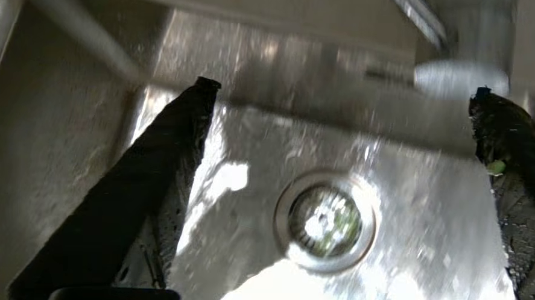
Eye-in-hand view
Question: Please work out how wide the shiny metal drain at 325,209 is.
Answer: 11.3 cm

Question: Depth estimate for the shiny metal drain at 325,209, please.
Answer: 44.2 cm

